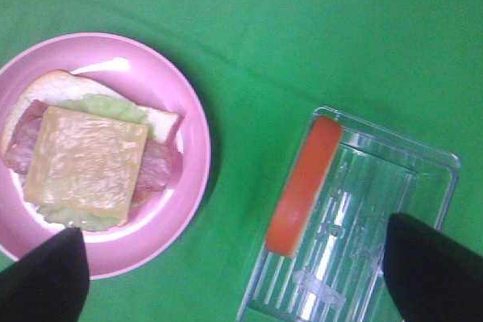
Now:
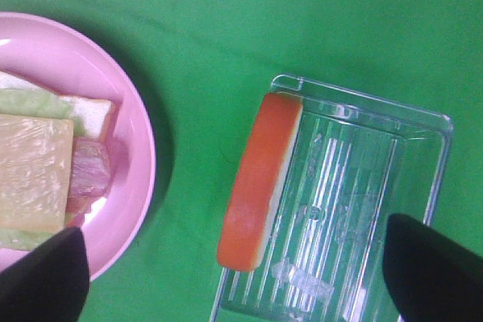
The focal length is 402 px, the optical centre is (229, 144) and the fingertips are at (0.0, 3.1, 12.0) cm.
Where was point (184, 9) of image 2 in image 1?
[244, 46]
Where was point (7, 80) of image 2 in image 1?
[98, 88]
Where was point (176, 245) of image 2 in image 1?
[212, 245]
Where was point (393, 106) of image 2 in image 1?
[412, 143]
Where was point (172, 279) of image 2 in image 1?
[206, 275]
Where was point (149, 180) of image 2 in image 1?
[201, 183]
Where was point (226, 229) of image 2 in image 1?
[276, 218]
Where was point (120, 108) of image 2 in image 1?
[182, 122]
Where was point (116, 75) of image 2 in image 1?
[186, 93]
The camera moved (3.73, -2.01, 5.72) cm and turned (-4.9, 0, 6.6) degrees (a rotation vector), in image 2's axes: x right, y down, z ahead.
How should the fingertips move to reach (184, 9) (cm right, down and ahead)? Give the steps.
Match in image 1: (244, 46)
Lens distortion: small
With the camera's turn undone = (244, 46) rotated by (4.9, 0, -6.6) degrees = (231, 8)
Parallax in x = 231 - 184 = 47 px
Pixels from centre = 231 - 229 = 2 px
Depth = (focal length * move right - pixels from centre * move ahead) / parallax = (402 * 3.73 - 2 * 5.72) / 47 = (1499.46 - 11.44) / 47 = 1488.02 / 47 = 31.7 cm
Right of the camera = (x - centre x) * depth / focal length = (184 - 229) * 31.7 / 402 = -3.5 cm
Down from the camera = (y - centre y) * depth / focal length = (9 - 144) * 31.7 / 402 = -10.6 cm
Offset = (right, down, depth) - fingertips = (-3.5, -10.6, 31.7) - (0.0, 3.1, 12.0) = (-3.5, -13.7, 19.7) cm
Between the fingers? no
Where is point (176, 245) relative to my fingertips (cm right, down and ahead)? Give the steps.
Match in image 1: (212, 245)
Lens distortion: small
With the camera's turn undone = (212, 245) rotated by (4.9, 0, -6.6) degrees = (222, 210)
Parallax in x = 222 - 176 = 46 px
Pixels from centre = 222 - 229 = -7 px
Depth = (focal length * move right - pixels from centre * move ahead) / parallax = (402 * 3.73 - (-7) * 5.72) / 46 = (1499.46 - (-40.04)) / 46 = 1539.5 / 46 = 33.5 cm
Right of the camera = (x - centre x) * depth / focal length = (176 - 229) * 33.5 / 402 = -4.4 cm
Down from the camera = (y - centre y) * depth / focal length = (245 - 144) * 33.5 / 402 = 8.4 cm
Offset = (right, down, depth) - fingertips = (-4.4, 8.4, 33.5) - (0.0, 3.1, 12.0) = (-4.4, 5.3, 21.5) cm
Between the fingers? no
